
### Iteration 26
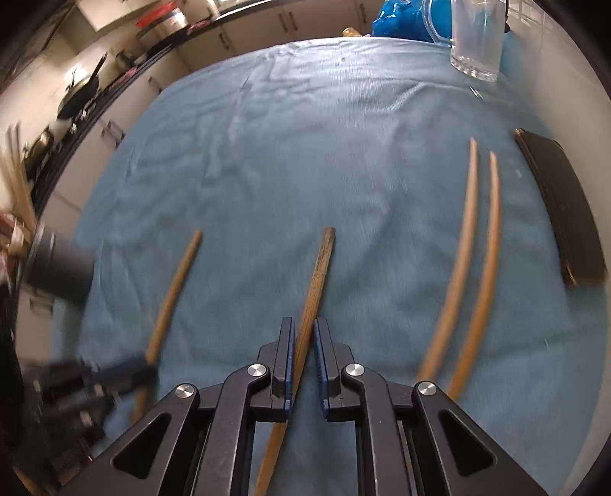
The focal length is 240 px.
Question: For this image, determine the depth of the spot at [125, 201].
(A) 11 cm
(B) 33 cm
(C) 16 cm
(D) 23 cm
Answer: D

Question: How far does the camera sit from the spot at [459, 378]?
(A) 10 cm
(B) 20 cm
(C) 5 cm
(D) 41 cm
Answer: A

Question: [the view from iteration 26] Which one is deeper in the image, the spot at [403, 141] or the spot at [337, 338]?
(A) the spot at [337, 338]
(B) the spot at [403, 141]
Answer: B

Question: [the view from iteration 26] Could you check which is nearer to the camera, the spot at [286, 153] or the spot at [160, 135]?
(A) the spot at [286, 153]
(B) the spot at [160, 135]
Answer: A


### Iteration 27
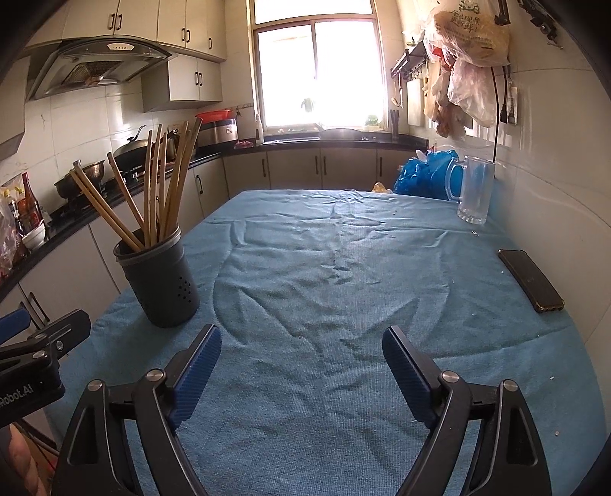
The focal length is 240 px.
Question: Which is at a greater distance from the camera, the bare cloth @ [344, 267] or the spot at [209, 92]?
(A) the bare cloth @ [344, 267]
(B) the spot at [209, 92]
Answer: B

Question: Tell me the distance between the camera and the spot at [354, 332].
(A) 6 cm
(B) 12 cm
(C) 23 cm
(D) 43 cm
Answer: C

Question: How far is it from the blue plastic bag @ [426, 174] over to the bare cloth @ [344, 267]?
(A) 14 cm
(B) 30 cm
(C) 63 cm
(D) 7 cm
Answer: C

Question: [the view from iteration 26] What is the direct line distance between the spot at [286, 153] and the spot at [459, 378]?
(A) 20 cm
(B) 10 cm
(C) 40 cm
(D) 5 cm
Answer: A

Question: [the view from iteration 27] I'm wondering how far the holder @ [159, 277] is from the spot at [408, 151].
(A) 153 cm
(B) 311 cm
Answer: A

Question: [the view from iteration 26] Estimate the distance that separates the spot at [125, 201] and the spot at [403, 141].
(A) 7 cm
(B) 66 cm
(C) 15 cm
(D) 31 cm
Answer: D

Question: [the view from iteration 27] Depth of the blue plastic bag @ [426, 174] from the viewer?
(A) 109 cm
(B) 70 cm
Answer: B

